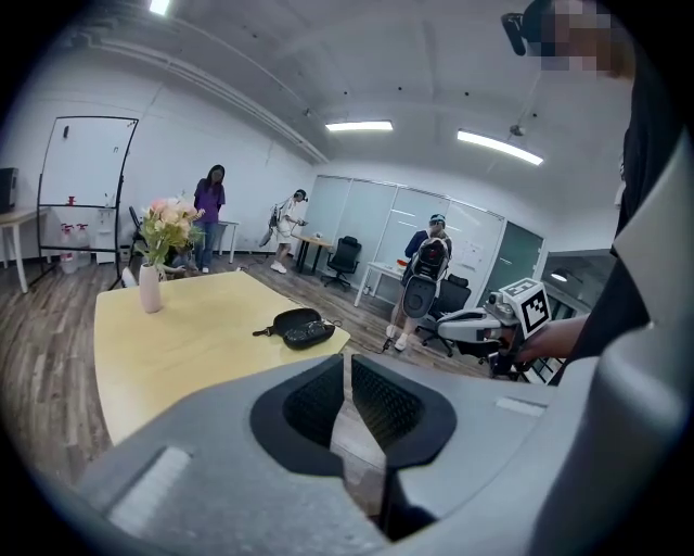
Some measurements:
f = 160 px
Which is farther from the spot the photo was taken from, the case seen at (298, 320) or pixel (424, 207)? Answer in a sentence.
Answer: Of the case seen at (298, 320) and pixel (424, 207), the more distant from the viewpoint is pixel (424, 207).
